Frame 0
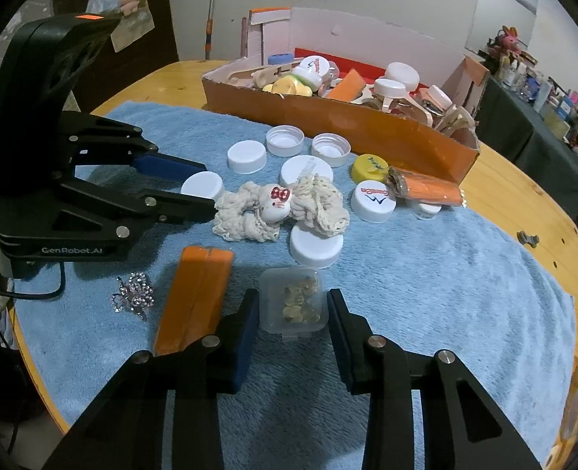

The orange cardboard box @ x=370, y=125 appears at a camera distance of 0.163 m.
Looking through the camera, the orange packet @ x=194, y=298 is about 0.112 m away.
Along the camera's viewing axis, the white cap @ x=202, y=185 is 0.153 m out.
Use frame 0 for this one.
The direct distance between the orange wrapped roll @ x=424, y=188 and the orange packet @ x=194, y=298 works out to 0.160 m.
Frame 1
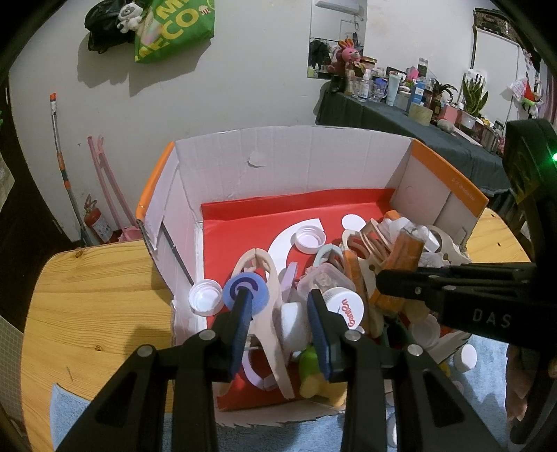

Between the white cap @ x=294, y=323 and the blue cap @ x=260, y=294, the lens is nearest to the white cap.
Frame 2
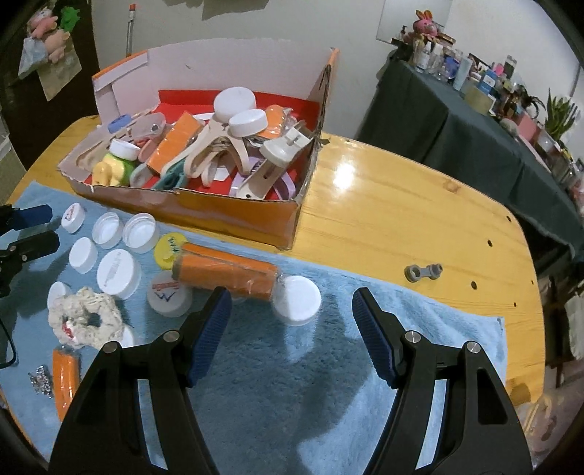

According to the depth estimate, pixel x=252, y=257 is 0.158 m from the camera.
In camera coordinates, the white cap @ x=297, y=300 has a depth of 0.132 m.
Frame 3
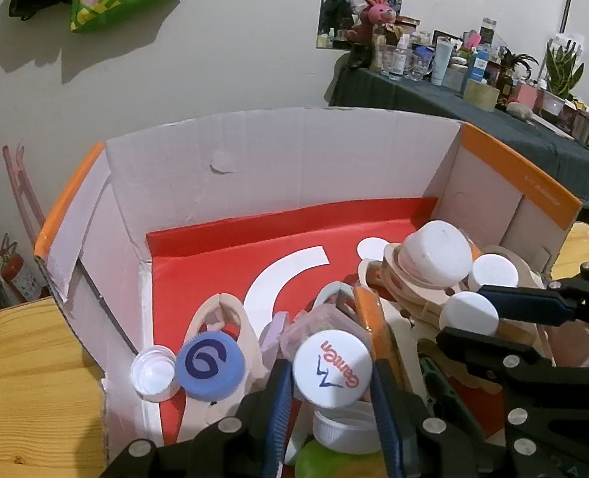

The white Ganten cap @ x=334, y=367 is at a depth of 0.107 m.
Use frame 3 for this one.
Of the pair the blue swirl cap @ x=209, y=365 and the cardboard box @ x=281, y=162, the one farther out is the cardboard box.
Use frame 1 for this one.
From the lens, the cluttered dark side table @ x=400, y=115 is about 0.601 m away.
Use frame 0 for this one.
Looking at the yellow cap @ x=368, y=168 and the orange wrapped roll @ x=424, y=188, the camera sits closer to the orange wrapped roll.
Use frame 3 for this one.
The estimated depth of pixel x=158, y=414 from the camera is 0.142 m.
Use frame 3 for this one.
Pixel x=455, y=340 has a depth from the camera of 0.122 m.
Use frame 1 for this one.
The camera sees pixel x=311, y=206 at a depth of 0.258 m.
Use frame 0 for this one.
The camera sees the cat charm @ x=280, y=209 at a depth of 0.124 m.
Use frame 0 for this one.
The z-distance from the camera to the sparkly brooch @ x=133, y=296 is 0.108 m.
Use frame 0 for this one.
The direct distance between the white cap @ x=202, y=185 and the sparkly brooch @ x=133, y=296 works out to 0.086 m.
